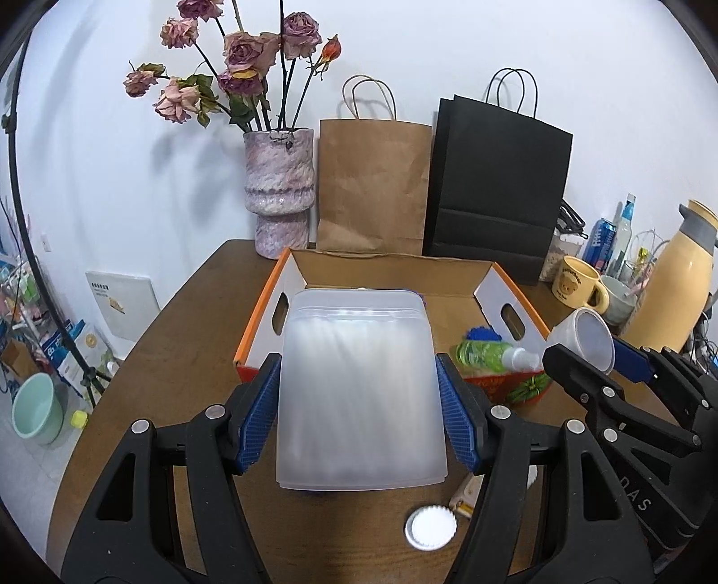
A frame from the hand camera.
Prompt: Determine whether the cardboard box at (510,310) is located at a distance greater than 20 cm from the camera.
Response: yep

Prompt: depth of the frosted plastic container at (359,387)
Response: around 9.2 cm

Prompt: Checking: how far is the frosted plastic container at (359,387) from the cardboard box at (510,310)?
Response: around 32.8 cm

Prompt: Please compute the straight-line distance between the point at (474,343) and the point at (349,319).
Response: around 22.7 cm

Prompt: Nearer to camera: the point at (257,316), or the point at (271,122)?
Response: the point at (257,316)

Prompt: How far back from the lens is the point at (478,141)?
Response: around 37.9 cm

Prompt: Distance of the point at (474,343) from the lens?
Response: around 28.5 cm

